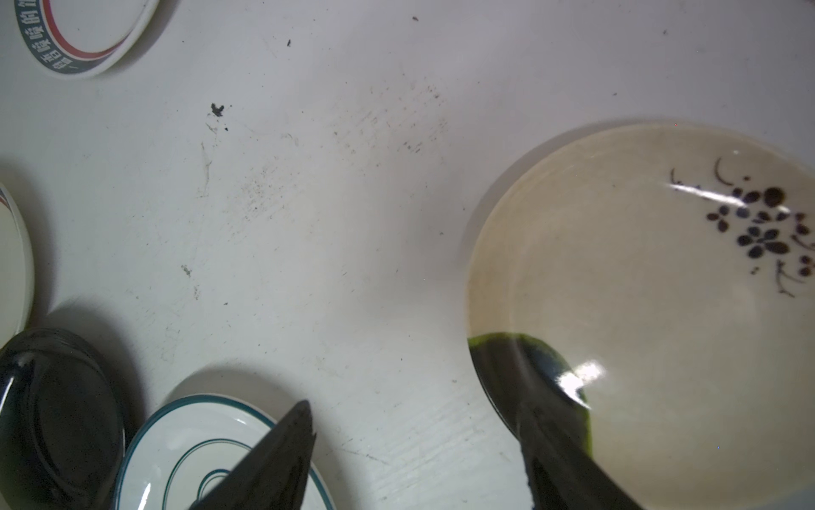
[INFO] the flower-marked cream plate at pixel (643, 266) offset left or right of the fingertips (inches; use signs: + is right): 4.4
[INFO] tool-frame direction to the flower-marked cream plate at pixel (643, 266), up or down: up
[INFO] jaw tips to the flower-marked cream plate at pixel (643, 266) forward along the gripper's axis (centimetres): 5.5
